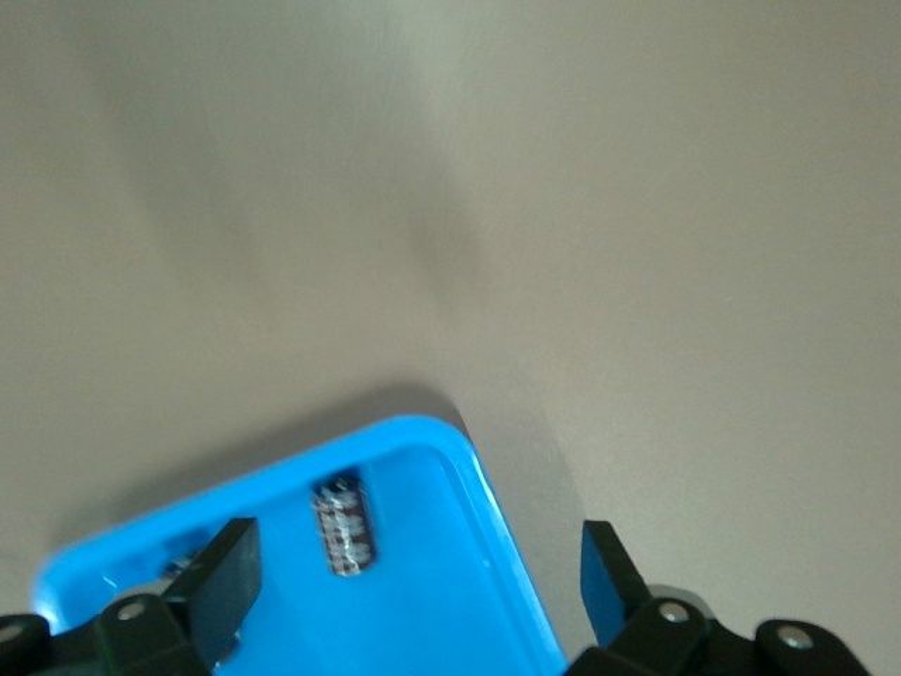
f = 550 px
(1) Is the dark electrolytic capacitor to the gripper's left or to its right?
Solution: Left, as far as I can tell.
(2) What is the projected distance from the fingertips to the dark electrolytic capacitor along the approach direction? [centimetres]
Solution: About 11.7 centimeters along the axis.
